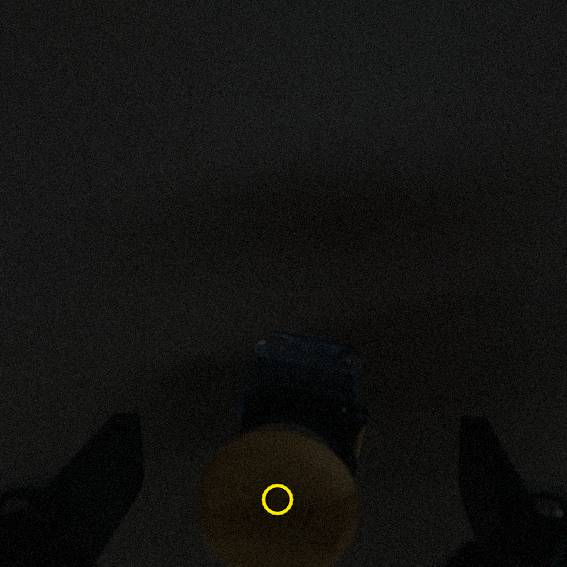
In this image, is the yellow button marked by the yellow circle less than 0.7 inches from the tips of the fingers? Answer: No.
